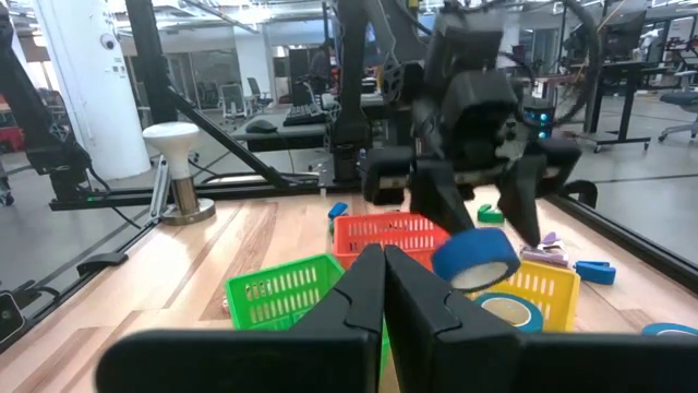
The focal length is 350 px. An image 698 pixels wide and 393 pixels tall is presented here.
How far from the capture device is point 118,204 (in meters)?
0.76

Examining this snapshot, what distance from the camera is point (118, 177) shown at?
10.830 feet

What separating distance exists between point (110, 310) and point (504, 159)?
1.507 ft

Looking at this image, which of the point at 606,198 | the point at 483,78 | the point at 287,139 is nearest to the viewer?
the point at 483,78

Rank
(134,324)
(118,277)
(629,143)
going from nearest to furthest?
(134,324) → (118,277) → (629,143)

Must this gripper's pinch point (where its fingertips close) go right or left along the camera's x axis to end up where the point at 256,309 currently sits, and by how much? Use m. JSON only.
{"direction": "left", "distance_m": 0.106}

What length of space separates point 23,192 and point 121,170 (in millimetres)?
1156

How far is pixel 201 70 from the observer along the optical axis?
3.98 m

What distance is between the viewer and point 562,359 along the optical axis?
3.5 centimetres

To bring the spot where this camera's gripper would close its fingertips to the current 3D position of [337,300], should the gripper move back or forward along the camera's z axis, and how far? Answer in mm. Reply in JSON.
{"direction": "back", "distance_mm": 40}

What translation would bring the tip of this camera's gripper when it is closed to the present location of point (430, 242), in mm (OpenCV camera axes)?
(101, 43, 384)

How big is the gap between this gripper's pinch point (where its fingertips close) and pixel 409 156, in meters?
0.20

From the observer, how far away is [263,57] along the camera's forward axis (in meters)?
4.06

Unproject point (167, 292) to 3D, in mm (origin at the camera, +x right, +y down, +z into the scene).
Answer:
(-228, 116, 440)

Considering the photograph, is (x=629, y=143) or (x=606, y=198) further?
(x=629, y=143)

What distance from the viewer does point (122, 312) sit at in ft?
1.32

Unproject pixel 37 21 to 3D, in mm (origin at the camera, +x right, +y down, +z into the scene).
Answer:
(-2476, -1404, 2788)

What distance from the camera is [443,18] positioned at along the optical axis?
32.0cm

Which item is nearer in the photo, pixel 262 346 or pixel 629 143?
pixel 262 346

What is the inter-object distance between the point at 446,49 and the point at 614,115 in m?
4.95

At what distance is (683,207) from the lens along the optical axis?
2.21 m

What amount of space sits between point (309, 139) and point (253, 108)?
11.024 feet

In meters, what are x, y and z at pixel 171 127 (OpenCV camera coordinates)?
(-0.322, -0.129, 0.637)

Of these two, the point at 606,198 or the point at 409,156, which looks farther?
the point at 606,198

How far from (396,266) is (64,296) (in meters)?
0.52

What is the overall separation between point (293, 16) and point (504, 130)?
4.21 metres

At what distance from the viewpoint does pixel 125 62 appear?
3.20 metres
